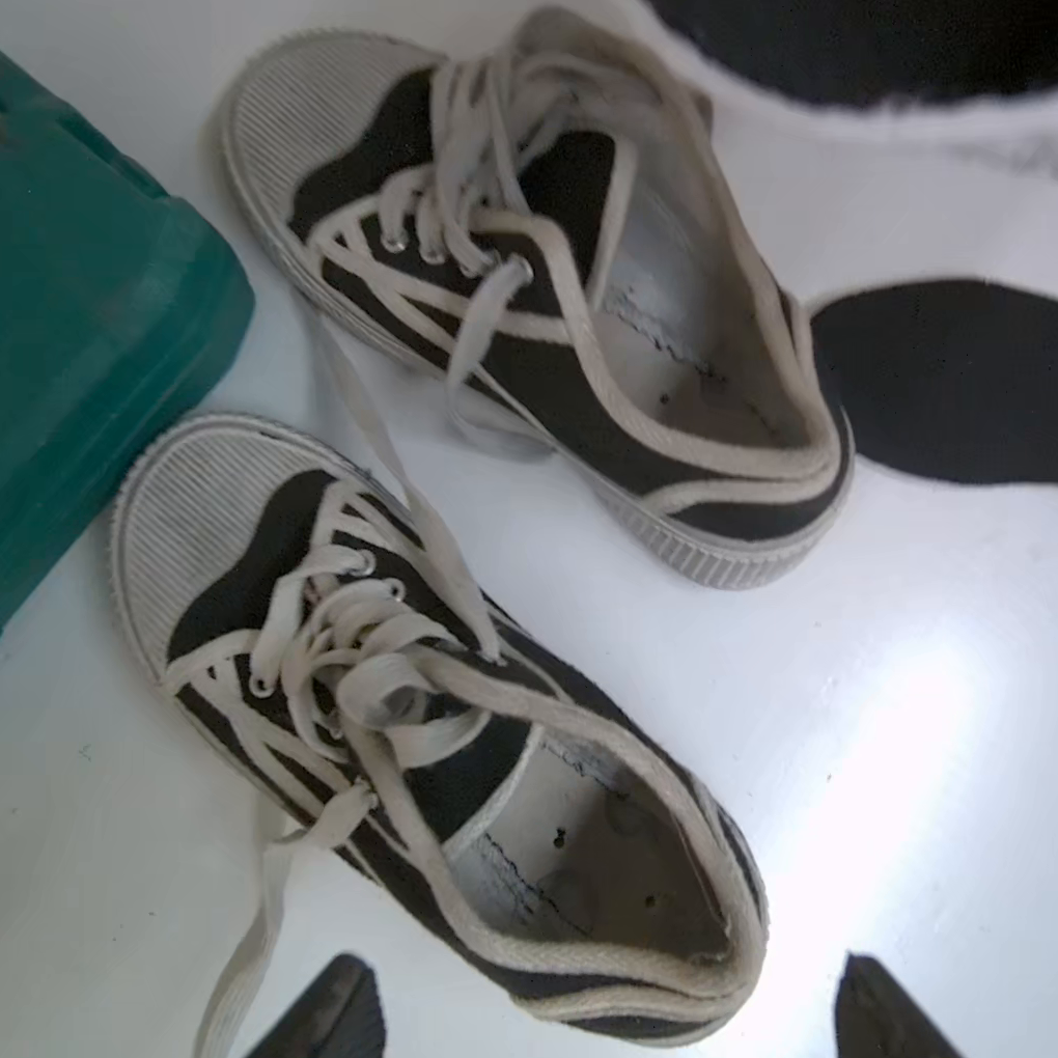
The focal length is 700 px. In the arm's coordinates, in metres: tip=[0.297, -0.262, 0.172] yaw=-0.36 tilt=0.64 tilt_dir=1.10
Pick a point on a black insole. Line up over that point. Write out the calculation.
Black insole: at (986, 382)
Spot straight below the gripper: (574, 836)
Gap right in the image ≈ 0.160 m
Gap up in the image ≈ 0.159 m
Image right, in the arm's axes = (cos(yaw), sin(yaw)) = (cos(-0.36), sin(-0.36)) = (0.936, -0.352)
Image up, in the arm's axes = (-sin(yaw), cos(yaw)) = (0.352, 0.936)
Move = gap right × image right + gap up × image up = 0.160 × (0.936, -0.352) + 0.159 × (0.352, 0.936) = (0.206, 0.093) m
Target = tip + move = (0.297, -0.262) + (0.206, 0.093) = (0.503, -0.169) m
Length of the move = √(0.206² + 0.093²) = 0.226 m
Lined up before the move (within 0.02 m)? 0.226 ≥ 0.02, so no
